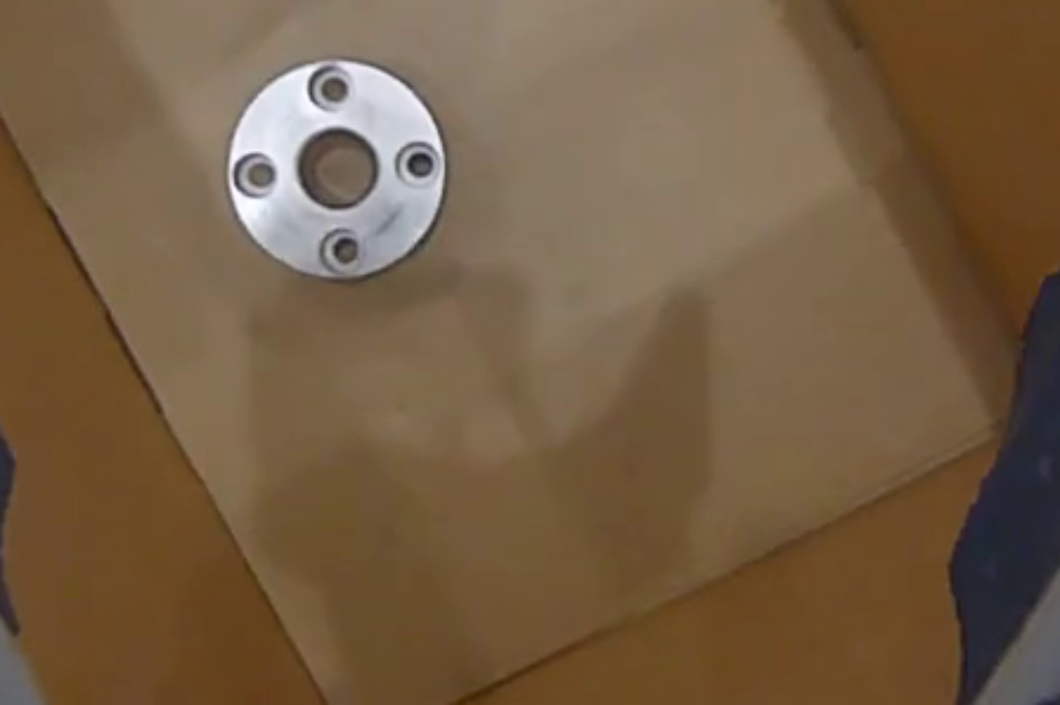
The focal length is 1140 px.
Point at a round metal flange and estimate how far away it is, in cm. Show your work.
Pixel: (337, 157)
Edges: (337, 60), (337, 280)
Apparent size = 280 - 60 = 220 px
Actual size: about 5.7 cm
Distance from the camera = focal length * actual size / apparent size = 1140 * 5.7 / 220 = 29.5 cm
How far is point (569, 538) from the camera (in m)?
0.32
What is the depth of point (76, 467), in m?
0.26
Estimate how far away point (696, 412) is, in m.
0.31
